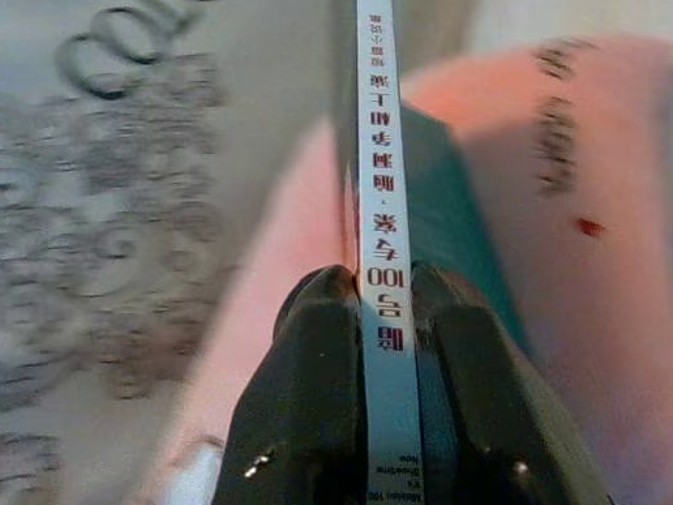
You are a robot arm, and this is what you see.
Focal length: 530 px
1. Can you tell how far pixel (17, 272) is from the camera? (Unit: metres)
Roughly 0.344 m from the viewpoint.
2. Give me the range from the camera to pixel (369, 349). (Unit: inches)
Roughly 3.1 in from the viewpoint.
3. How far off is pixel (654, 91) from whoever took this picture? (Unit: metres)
It's about 0.319 m away.
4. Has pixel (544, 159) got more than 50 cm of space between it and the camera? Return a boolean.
false
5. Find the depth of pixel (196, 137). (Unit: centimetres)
It's about 44.0 cm away.
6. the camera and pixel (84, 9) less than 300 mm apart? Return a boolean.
false
